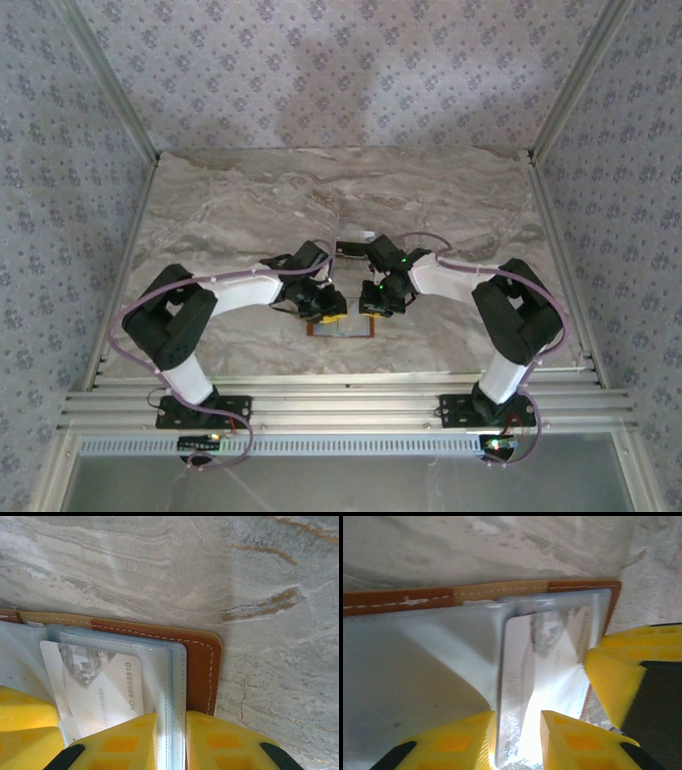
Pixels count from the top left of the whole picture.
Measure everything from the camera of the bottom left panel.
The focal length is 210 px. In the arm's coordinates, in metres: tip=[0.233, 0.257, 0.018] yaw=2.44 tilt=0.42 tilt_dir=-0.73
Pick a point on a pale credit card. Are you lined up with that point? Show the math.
Pale credit card: pixel (98, 690)
Where the gripper would land: (172, 721)
Offset right in the image ≈ -0.036 m
Offset up in the image ≈ 0.010 m
Image right, in the arm's axes = (cos(yaw), sin(yaw)) = (cos(2.44), sin(2.44)) = (-0.764, 0.645)
Image up, in the arm's axes = (-sin(yaw), cos(yaw)) = (-0.645, -0.764)
Move = offset right × image right + offset up × image up = -0.036 × (-0.764, 0.645) + 0.010 × (-0.645, -0.764) = (0.021, -0.031) m
Target = tip + move = (0.233, 0.257) + (0.021, -0.031) = (0.254, 0.226) m
Length of the move = √(0.021² + (-0.031)²) = 0.037 m
Lined up (within 0.02 m)? 0.037 ≥ 0.02, so no
